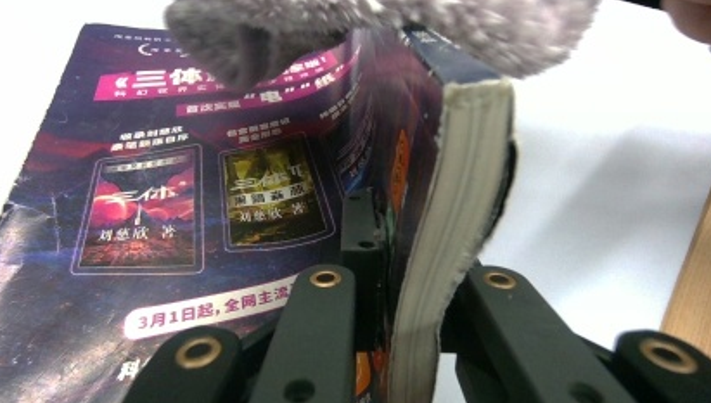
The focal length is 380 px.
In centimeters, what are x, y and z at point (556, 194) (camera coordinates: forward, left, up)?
(18.2, -9.7, 0.3)

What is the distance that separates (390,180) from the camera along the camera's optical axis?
0.08m

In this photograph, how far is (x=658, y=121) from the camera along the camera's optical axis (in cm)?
23.9

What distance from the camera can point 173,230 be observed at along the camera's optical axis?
13.9cm

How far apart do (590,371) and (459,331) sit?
29mm

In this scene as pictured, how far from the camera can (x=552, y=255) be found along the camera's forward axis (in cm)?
15.6

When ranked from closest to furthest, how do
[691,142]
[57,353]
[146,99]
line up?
[57,353] → [146,99] → [691,142]

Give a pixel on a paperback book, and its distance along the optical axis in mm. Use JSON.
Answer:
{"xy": [160, 206], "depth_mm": 145}

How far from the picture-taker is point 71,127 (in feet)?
0.55

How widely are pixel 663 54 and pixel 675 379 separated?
37.2 centimetres

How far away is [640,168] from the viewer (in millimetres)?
203

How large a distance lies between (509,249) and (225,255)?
0.11 metres

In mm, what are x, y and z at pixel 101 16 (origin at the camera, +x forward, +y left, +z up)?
(272, 187, 136)

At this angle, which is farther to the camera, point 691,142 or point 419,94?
point 691,142

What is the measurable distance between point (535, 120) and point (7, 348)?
0.26 meters

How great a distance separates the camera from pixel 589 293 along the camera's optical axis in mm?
145

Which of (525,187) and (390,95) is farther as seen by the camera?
(525,187)

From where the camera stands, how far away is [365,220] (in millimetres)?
92
